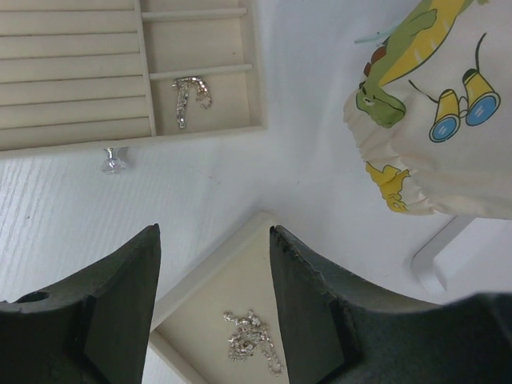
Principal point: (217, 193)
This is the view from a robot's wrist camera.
Q: Estimate where the jewelry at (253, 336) is relative to the camera in 3D, returning x, y, z in mm with axes x right, y down, z forward.
A: 30, 121, 292
